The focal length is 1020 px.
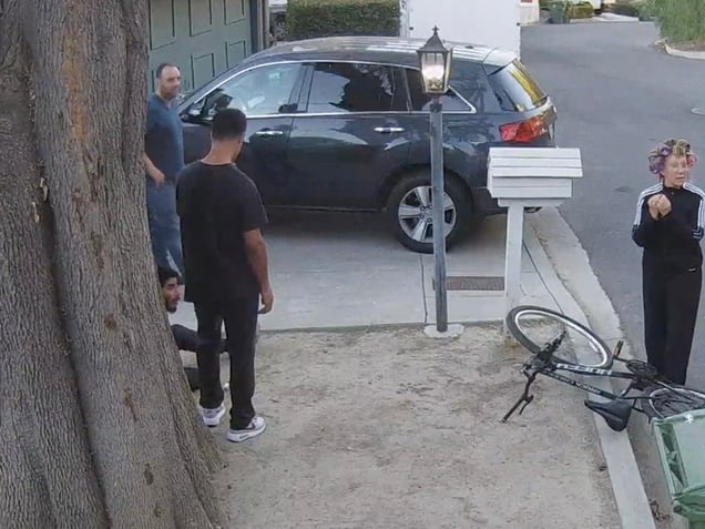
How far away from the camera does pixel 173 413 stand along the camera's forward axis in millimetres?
4493

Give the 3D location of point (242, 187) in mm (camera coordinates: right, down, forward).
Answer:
(-529, -367, 4911)

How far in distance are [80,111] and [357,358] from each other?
10.5ft

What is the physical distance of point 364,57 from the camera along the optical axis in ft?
28.7

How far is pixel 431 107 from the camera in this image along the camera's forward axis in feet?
21.2

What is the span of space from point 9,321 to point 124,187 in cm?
67

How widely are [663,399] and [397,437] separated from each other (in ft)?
4.59

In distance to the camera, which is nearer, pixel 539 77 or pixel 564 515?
pixel 564 515

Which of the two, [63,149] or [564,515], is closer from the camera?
[63,149]

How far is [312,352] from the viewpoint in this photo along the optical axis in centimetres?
663

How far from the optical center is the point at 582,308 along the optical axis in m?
7.34

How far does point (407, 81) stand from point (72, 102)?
17.2 ft

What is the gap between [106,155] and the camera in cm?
384

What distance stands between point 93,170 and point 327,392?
264cm

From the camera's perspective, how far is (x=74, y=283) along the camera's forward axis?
3825 mm

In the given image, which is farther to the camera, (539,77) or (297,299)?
(539,77)

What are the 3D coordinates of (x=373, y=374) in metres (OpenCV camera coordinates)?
(0.13, 0.67, 6.25)

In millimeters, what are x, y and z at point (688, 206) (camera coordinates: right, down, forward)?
(1764, -302, 5365)

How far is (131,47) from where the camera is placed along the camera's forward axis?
3972mm

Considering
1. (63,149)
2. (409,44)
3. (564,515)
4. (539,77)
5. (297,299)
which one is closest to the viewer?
(63,149)

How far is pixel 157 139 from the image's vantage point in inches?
286

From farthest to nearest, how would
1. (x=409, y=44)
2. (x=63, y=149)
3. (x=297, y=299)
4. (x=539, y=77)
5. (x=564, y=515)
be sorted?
(x=539, y=77) → (x=409, y=44) → (x=297, y=299) → (x=564, y=515) → (x=63, y=149)

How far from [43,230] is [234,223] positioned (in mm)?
1308
